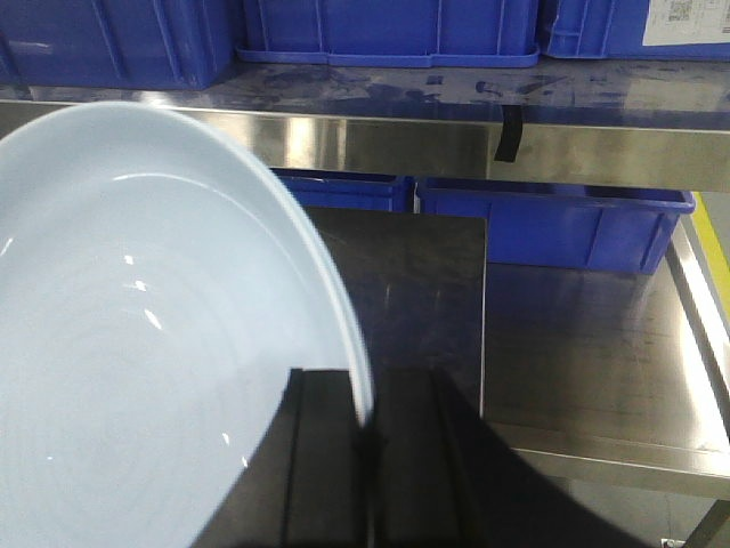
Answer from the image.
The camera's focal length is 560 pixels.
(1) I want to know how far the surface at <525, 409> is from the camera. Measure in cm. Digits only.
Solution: 88.3
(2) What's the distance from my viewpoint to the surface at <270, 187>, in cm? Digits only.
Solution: 13.0
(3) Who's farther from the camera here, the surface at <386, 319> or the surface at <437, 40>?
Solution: surface at <437, 40>
